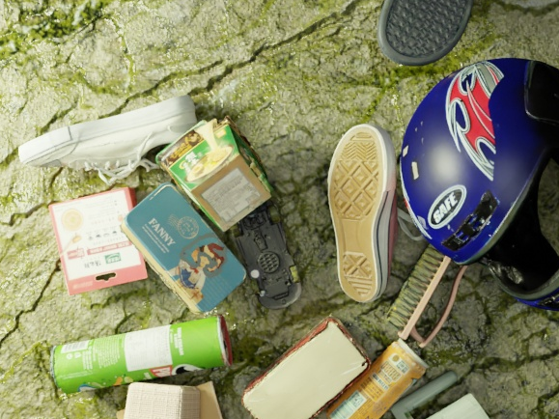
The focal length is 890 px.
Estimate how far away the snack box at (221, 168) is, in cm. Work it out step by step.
Opposite edges: (187, 131), (250, 213)
Actual size across the view ≈ 13.2 cm
Size in pixels = √((250 - 187)² + (213 - 131)²) = 103 px
Distance = focal length · actual size / size in pixels = 890 · 13.2 / 103 = 114.1 cm
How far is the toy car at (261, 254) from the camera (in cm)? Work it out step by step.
Opposite edges: (251, 212), (290, 304)
Actual size across the view ≈ 13.6 cm
Size in pixels = √((290 - 251)² + (304 - 212)²) = 100 px
Distance = focal length · actual size / size in pixels = 890 · 13.6 / 100 = 121.0 cm
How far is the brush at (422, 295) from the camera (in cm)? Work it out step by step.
Opposite edges: (450, 258), (403, 340)
Actual size across the view ≈ 12.6 cm
Size in pixels = √((450 - 403)² + (340 - 258)²) = 95 px
Distance = focal length · actual size / size in pixels = 890 · 12.6 / 95 = 118.0 cm
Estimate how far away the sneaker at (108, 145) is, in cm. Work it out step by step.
Opposite edges: (22, 163), (196, 117)
Actual size across the view ≈ 24.2 cm
Size in pixels = √((196 - 22)² + (163 - 117)²) = 180 px
Distance = focal length · actual size / size in pixels = 890 · 24.2 / 180 = 119.7 cm
